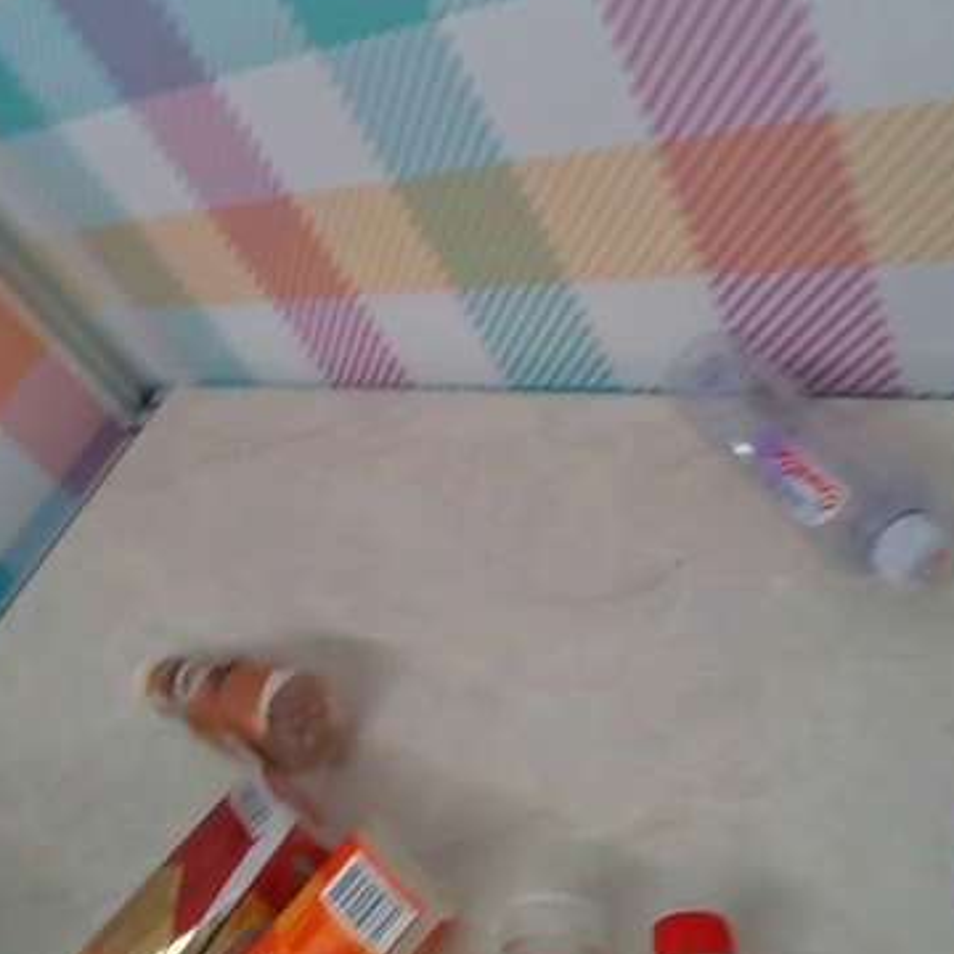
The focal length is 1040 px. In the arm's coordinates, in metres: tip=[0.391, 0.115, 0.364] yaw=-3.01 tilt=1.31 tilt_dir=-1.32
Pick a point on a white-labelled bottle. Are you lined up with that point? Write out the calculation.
White-labelled bottle: at (833, 475)
Spot straight below the gripper: below the image
Error right in the image ≈ 0.063 m
Error up in the image ≈ 0.300 m
Image right, in the arm's axes = (cos(yaw), sin(yaw)) = (cos(-3.01), sin(-3.01)) = (-0.991, -0.131)
Image up, in the arm's axes = (-sin(yaw), cos(yaw)) = (0.131, -0.991)
Move = error right × image right + error up × image up = 0.063 × (-0.991, -0.131) + 0.300 × (0.131, -0.991) = (-0.023, -0.306) m
Goal = tip + move = (0.391, 0.115) + (-0.023, -0.306) = (0.368, -0.191) m
Distance to move = √((-0.023)² + (-0.306)²) = 0.307 m
Lined up (within 0.02 m)? 0.307 ≥ 0.02, so no
